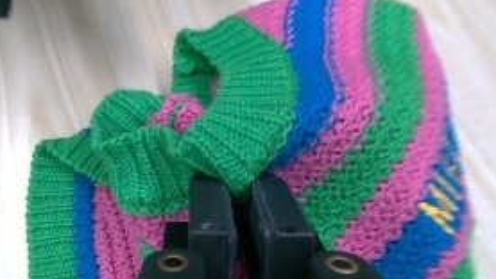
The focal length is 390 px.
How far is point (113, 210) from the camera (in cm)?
12.6
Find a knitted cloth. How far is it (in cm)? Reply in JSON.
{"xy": [305, 101], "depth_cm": 9.8}
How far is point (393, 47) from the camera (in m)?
0.122
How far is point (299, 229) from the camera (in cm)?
7.6
